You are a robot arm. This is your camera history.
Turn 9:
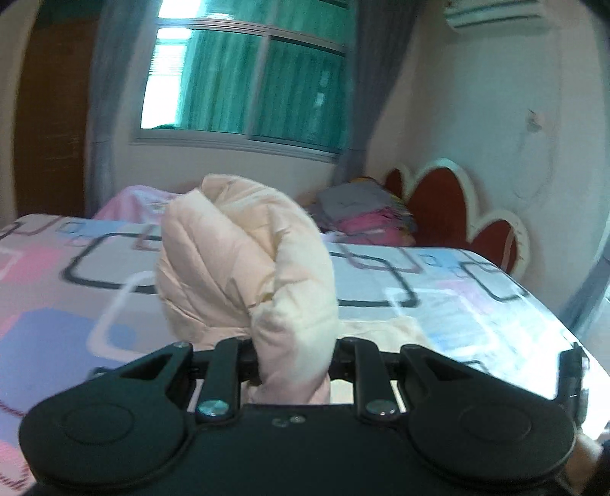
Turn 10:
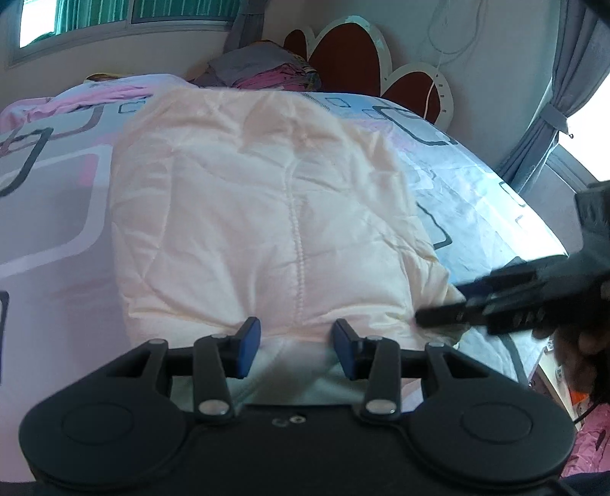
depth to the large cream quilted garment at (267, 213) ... 0.164 meters.
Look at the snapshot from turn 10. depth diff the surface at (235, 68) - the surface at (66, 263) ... 1.118 meters.
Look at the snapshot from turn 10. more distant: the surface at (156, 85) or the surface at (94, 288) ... The surface at (156, 85).
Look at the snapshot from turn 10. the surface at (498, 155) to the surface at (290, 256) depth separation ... 0.725 meters.
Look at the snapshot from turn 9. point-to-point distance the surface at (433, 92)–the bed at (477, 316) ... 1.761 meters.
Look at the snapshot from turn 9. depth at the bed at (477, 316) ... 0.598 meters.
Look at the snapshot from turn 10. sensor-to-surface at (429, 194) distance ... 0.441 meters.
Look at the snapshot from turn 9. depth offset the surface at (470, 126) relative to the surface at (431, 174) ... -0.295 meters.
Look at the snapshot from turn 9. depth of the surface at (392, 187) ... 2.034 meters.
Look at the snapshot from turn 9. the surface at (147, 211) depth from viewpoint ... 1.017 meters.
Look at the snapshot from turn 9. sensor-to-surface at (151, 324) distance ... 0.370 meters.
